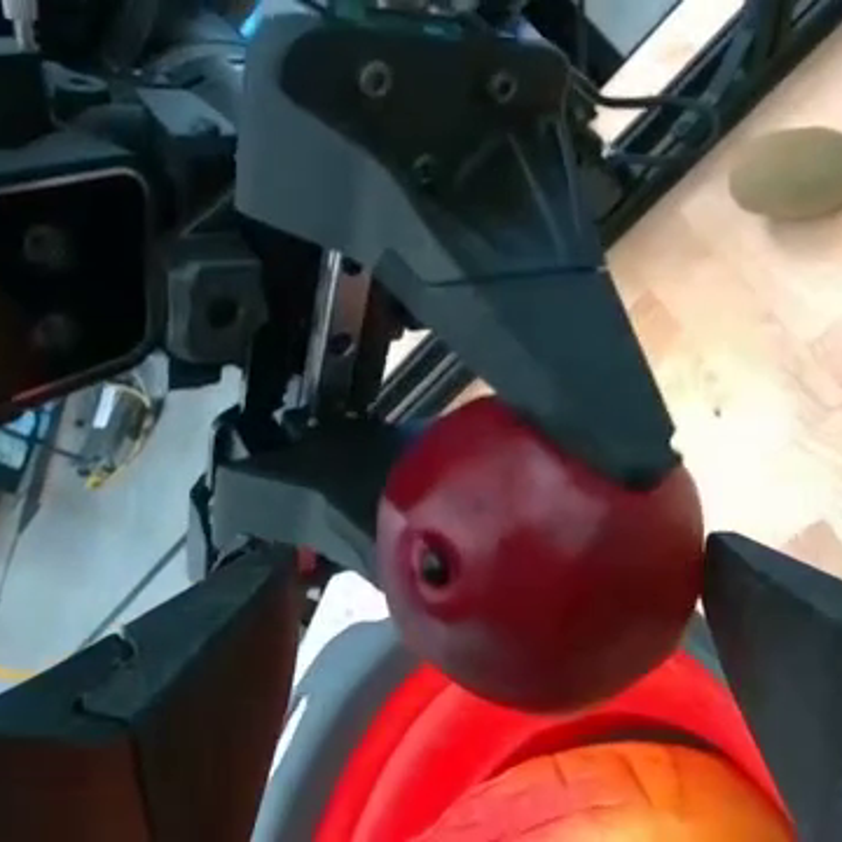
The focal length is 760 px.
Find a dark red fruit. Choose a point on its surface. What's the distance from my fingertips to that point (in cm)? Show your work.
Where the fingertips would meet: pixel (499, 561), depth: about 11.0 cm
Dark red fruit: pixel (541, 562), depth: about 9.2 cm
Forward = object depth - fingertip depth = 9.2 - 11.0 = -1.8 cm
Right of the fingertips: about 0.3 cm
Down from the fingertips: about -0.3 cm
Distance = sqrt(forward^2 + right^2 + down^2) = sqrt((-1.8)^2 + 0.3^2 + (-0.3)^2) = 1.8 cm
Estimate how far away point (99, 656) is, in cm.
6.9
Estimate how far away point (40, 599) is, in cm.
443.4
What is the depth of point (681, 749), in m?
0.191
